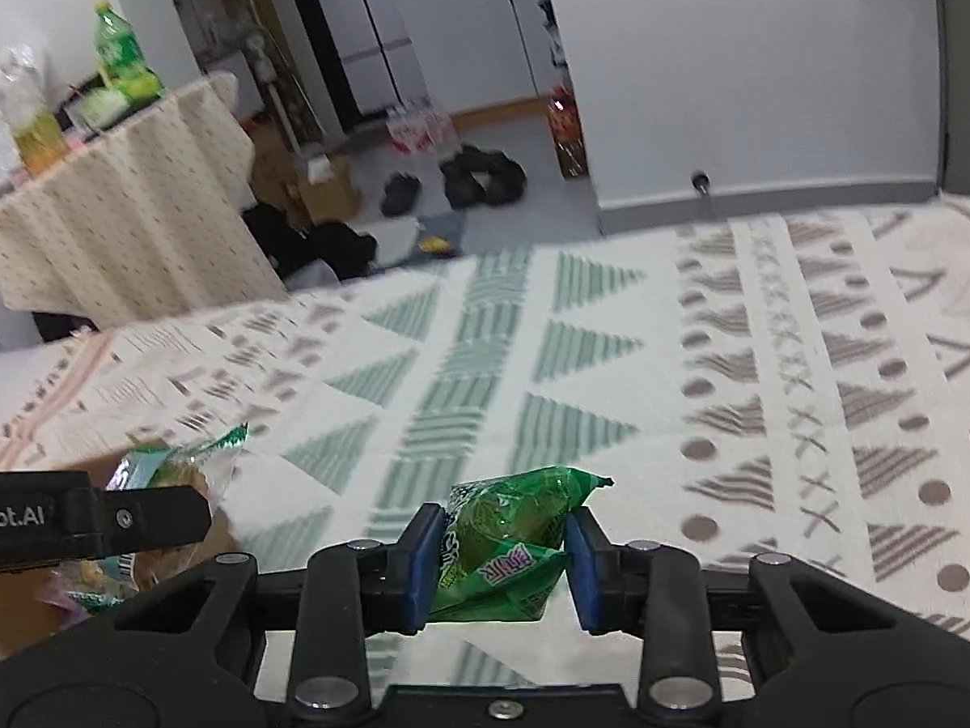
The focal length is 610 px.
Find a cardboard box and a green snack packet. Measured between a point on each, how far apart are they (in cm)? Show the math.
Cardboard box: pixel (333, 199), depth: about 200.4 cm
Green snack packet: pixel (499, 554), depth: about 12.9 cm
Difference across the image: about 88.3 cm
Depth difference = 200.4 - 12.9 = 187.5 cm
Distance = sqrt(difference across the image^2 + depth difference^2) = sqrt(88.3^2 + 187.5^2) = 207.3 cm
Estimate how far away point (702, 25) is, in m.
1.138
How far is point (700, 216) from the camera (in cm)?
141.7
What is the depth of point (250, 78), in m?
2.639
